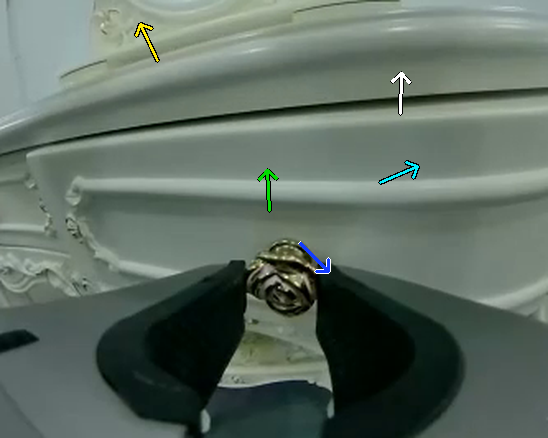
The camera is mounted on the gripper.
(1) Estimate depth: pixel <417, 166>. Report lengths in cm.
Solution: 9.2 centimetres
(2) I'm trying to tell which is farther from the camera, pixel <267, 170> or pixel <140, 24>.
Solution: Pixel <140, 24>
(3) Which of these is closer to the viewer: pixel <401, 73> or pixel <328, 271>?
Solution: Pixel <401, 73>
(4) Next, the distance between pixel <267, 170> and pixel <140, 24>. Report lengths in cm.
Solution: 59.0 centimetres
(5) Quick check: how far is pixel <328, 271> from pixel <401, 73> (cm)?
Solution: 8.0 centimetres
